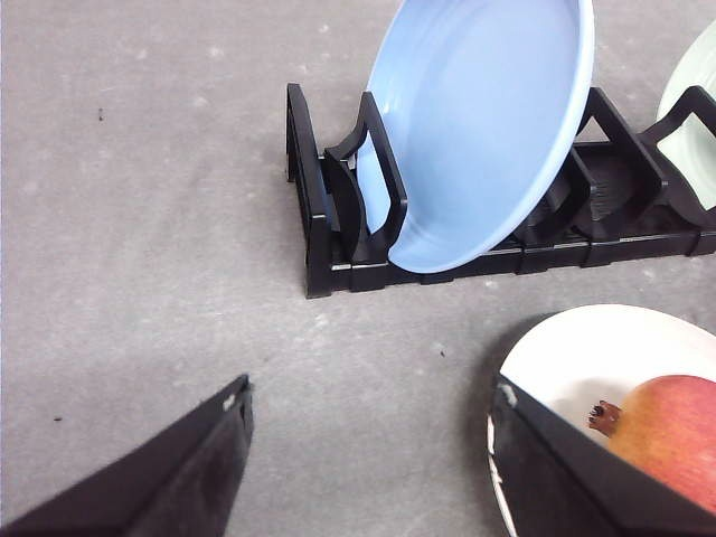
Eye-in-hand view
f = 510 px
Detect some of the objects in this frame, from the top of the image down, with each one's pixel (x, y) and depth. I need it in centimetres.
1. light blue plate: [481, 103], 31.6 cm
2. black dish rack: [616, 198], 39.4 cm
3. red pomegranate: [665, 427], 24.2 cm

